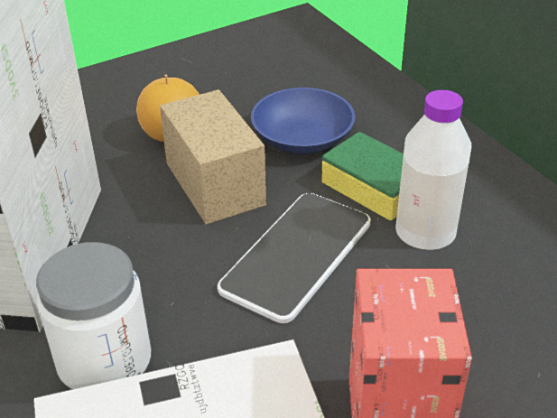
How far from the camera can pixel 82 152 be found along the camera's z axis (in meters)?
0.768

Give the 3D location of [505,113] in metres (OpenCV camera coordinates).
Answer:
(0.310, -0.131, 1.143)

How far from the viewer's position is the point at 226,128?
2.571 feet

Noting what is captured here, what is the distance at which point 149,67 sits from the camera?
39.91 inches

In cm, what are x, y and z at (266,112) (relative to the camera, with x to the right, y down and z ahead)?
(-1.3, -10.5, 90.4)

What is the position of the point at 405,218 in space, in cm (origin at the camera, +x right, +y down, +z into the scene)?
(11.5, 0.9, 75.2)

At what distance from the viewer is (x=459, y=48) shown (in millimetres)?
1181

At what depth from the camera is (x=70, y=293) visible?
58.3cm

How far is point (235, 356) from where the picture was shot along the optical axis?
62.3cm

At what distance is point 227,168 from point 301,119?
18.3 cm

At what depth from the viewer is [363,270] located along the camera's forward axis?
56.8 cm

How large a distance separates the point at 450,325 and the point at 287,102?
17.52 inches

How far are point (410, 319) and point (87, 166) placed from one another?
1.252ft

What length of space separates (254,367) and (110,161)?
0.344 m

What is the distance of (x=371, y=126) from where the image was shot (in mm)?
910

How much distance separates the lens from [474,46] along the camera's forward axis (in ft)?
3.781
